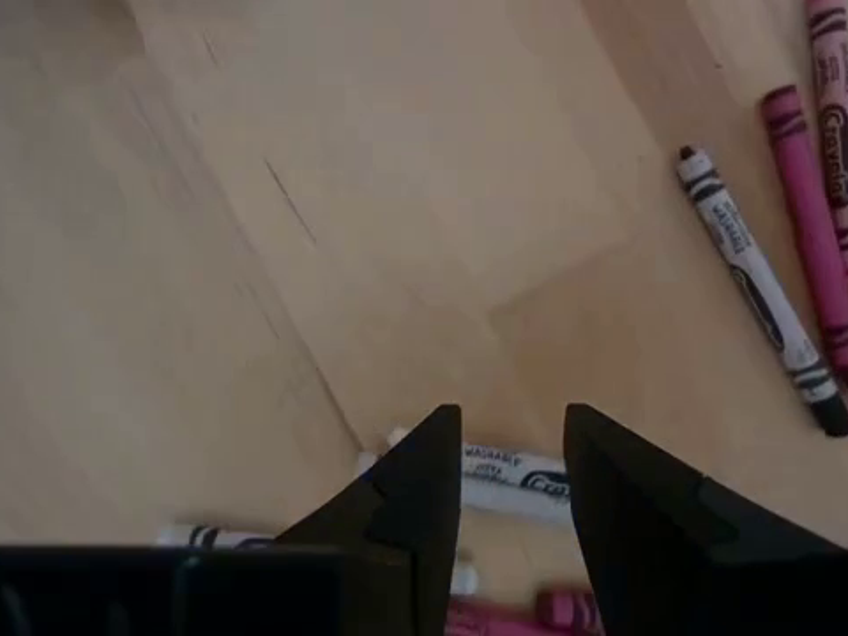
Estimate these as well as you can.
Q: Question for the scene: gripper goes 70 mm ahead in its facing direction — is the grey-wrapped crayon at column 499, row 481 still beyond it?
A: nope
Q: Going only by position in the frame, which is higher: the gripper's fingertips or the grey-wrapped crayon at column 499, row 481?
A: the gripper's fingertips
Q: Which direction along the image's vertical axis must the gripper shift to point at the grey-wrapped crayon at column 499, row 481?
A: down
